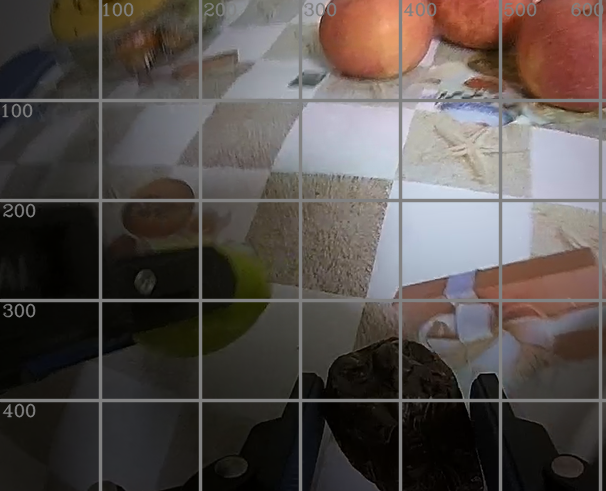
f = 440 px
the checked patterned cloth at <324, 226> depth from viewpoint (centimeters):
20.3
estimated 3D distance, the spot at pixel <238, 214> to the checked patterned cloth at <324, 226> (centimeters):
4.8
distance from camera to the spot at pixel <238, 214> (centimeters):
22.3
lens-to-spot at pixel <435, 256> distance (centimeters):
18.1
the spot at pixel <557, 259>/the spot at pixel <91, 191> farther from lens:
spot at pixel <91, 191>
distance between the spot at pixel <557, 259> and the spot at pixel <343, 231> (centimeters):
9.6
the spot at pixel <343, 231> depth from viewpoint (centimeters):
19.9
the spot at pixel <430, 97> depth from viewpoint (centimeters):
24.4
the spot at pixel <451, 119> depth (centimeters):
22.6
